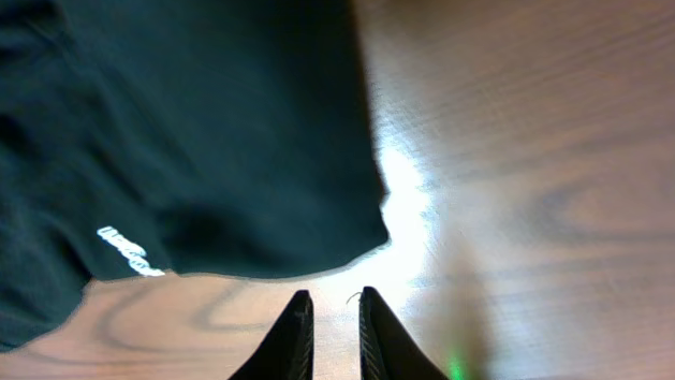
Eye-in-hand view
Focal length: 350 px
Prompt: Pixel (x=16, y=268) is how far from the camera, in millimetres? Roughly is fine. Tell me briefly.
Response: The camera is separated from pixel (x=16, y=268) by 193 mm.

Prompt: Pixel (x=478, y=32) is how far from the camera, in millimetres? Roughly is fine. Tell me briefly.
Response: The camera is separated from pixel (x=478, y=32) by 137 mm.

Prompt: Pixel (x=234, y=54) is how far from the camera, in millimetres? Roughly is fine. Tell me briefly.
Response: The camera is separated from pixel (x=234, y=54) by 130 mm.

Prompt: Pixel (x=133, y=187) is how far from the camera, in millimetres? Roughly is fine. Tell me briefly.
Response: The camera is separated from pixel (x=133, y=187) by 173 mm.

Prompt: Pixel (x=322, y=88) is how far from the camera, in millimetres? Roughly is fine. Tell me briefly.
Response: The camera is separated from pixel (x=322, y=88) by 147 mm.

